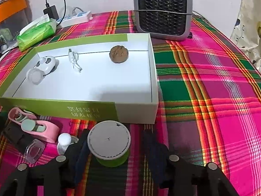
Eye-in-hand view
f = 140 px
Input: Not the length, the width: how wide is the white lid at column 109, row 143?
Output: 33 mm
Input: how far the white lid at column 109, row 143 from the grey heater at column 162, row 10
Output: 242 mm
